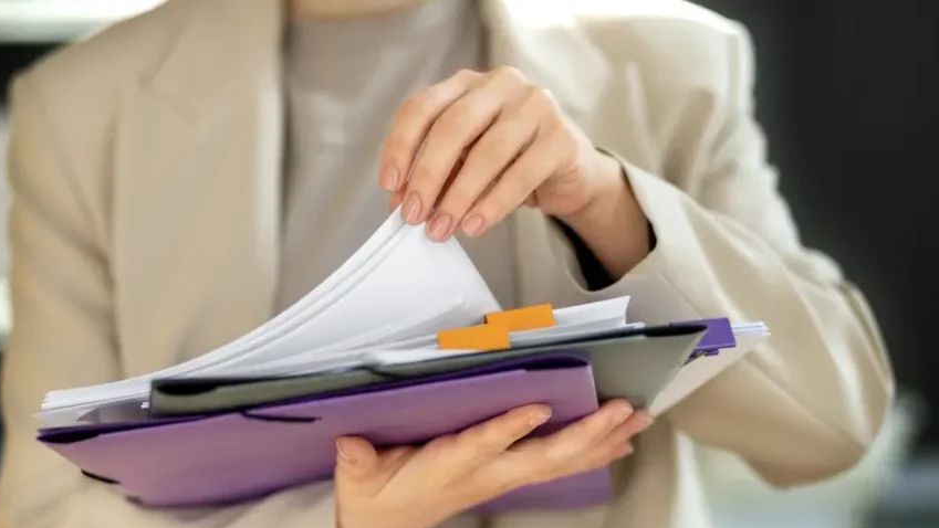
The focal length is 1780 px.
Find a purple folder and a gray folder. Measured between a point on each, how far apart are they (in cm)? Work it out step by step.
Purple folder: pixel (316, 430), depth ≈ 96.4 cm
Gray folder: pixel (603, 350), depth ≈ 90.4 cm
Offset in the image plane ≈ 15.3 cm
Depth offset = 96.4 - 90.4 = 6.0 cm
Distance = √(offset in the image plane² + depth offset²) = √(15.3² + 6.0²) = 16.4 cm
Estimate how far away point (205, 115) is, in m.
1.20
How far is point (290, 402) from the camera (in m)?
0.91
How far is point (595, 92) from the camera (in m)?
1.18
